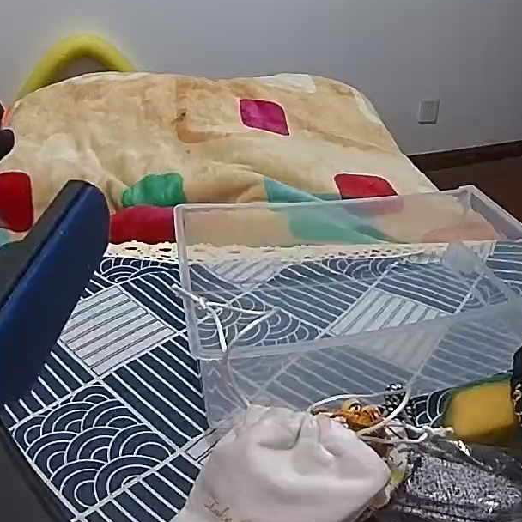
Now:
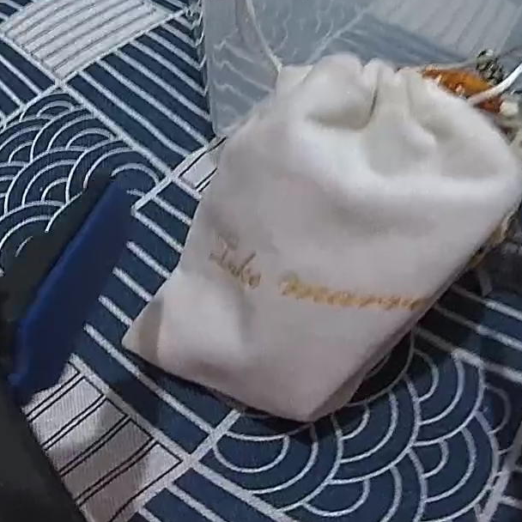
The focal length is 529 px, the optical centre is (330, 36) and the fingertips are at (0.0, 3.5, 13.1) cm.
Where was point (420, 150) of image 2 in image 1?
[323, 462]
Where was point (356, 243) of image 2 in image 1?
[283, 507]
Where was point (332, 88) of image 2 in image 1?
[272, 428]
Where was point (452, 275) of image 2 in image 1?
out of view
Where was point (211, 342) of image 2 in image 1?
out of view
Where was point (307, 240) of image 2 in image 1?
[256, 504]
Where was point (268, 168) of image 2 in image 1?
[235, 468]
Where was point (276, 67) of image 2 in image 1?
[247, 395]
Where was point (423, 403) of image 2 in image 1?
out of view
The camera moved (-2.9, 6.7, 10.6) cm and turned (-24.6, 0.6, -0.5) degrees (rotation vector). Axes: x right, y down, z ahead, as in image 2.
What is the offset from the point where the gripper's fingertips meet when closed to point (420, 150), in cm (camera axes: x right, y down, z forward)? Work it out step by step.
Same point in image 1: (323, 462)
Lens distortion: large, but it has little effect on this depth
With the camera's turn undone = (323, 462) rotated by (24.6, -0.6, 0.5) degrees = (317, 170)
Parallax in x = 317 − 420 = -103 px
Pixels from centre = 317 − 330 = -13 px
Depth = (focal length × move right − pixels from centre × move ahead) / parallax = (529 × (-2.9) − (-13) × 10.6) / (-103) = (-1534.1 − (-137.8)) / (-103) = -1396.3 / (-103) = 13.6 cm
Right of the camera = (x − centre x) × depth / focal length = (420 − 330) × 13.6 / 529 = 2.3 cm
Down from the camera = (y − centre y) × depth / focal length = (150 − 36) × 13.6 / 529 = 2.9 cm
From the fingertips = (right, down, depth) − fingertips = (2.3, 2.9, 13.6) − (0.0, 3.5, 13.1) = (2.3, -0.6, 0.5) cm
Between the fingers? maybe
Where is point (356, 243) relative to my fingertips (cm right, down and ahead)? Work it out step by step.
Same point in image 1: (283, 507)
Lens distortion: too large to triangulate
Estimated depth ≈ 11.3 cm
Right of the camera ≈ 0.6 cm
Down from the camera ≈ 4.7 cm
From the fingertips = (right, down, depth) − fingertips = (0.6, 4.7, 11.3) − (0.0, 3.5, 13.1) = (0.6, 1.2, -1.8) cm
Between the fingers? yes
